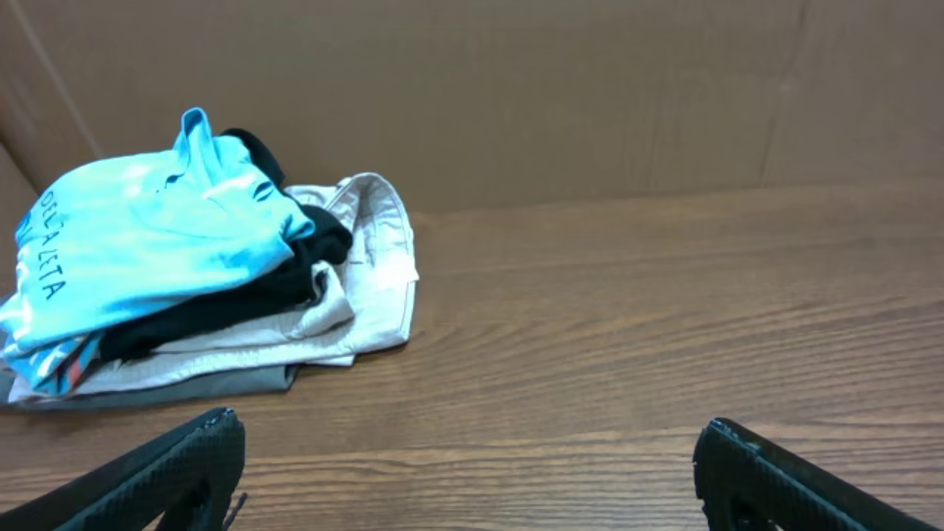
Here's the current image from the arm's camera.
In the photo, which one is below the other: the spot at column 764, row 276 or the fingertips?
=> The fingertips.
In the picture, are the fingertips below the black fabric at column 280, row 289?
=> Yes.
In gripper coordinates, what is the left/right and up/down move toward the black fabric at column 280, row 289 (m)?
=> Left by 0.140m, down by 0.095m.
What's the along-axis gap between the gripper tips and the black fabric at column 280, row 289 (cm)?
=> 23.3cm.
